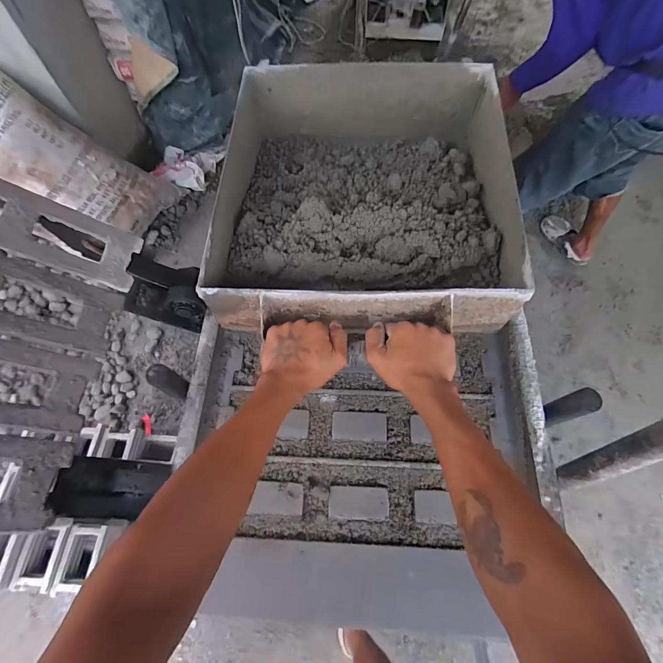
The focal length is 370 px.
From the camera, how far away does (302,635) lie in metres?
1.166

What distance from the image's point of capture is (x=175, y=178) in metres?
1.878

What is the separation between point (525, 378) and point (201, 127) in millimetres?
2213

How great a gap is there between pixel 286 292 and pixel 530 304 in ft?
4.962

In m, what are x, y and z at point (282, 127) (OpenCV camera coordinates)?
(-0.104, -0.433, 0.775)

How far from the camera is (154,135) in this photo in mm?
2111

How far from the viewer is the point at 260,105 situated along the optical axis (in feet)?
2.405

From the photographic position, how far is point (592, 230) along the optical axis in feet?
4.855

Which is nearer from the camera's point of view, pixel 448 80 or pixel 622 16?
pixel 448 80

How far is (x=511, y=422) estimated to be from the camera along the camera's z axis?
531 millimetres

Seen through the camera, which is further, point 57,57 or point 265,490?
point 57,57

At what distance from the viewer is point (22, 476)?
0.398 metres

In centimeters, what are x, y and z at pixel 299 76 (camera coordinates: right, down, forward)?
(-6.2, -49.6, 71.3)

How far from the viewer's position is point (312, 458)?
1.726 ft

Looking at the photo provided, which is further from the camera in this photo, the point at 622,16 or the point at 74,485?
the point at 622,16

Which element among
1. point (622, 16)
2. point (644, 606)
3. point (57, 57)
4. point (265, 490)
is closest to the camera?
point (265, 490)

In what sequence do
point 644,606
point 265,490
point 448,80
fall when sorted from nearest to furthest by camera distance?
point 265,490
point 448,80
point 644,606

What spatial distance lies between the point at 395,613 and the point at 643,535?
85.3cm

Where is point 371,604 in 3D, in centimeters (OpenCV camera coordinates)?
(13.2, 89.5, 119.8)

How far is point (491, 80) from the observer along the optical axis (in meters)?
0.671

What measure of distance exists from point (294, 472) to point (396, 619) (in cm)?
100.4

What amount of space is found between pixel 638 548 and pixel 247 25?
2.843m

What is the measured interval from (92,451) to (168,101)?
1836mm
